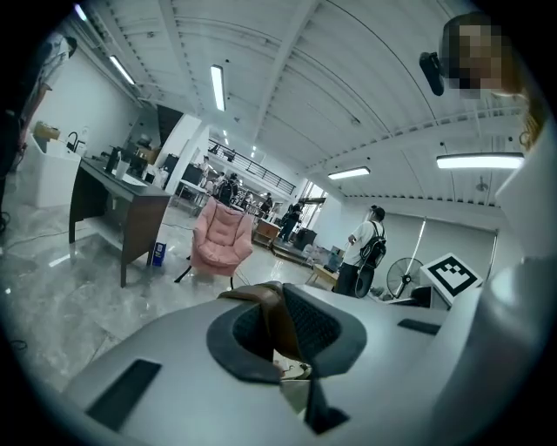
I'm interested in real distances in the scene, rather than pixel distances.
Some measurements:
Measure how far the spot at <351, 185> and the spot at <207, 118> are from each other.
4.64 metres.
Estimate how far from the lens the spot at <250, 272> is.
2.01 metres.
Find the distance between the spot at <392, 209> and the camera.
2.84 metres.
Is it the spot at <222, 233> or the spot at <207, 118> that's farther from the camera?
The spot at <207, 118>.
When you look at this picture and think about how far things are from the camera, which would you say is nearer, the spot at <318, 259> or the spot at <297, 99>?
The spot at <297, 99>.
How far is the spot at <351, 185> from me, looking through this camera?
3.55 metres.
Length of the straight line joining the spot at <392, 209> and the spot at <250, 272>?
3.74 metres.
